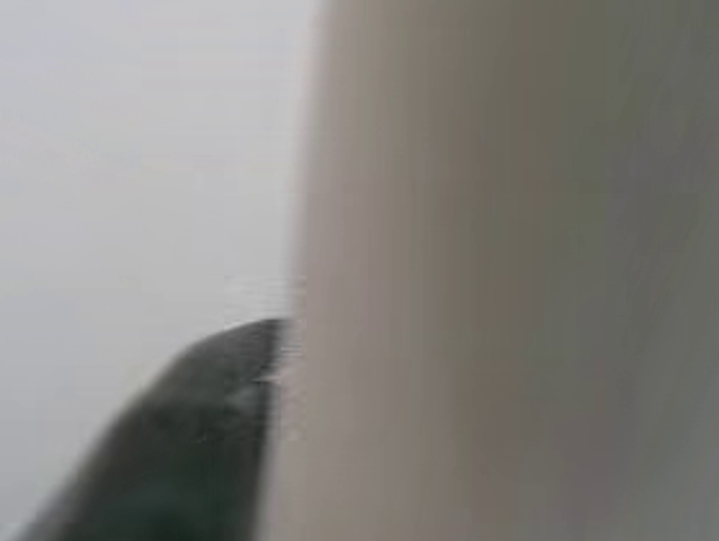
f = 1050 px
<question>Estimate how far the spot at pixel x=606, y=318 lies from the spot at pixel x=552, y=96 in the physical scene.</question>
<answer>~0.011m</answer>
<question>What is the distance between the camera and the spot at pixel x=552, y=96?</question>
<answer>~0.049m</answer>
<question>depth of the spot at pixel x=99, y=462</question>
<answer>~0.068m</answer>
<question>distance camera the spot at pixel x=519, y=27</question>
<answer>~0.049m</answer>
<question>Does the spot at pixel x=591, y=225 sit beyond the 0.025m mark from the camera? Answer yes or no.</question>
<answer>yes</answer>
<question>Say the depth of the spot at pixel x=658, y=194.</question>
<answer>~0.048m</answer>
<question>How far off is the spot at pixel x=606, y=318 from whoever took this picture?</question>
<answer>~0.051m</answer>
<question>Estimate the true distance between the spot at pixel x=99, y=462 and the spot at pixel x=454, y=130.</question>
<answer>~0.032m</answer>
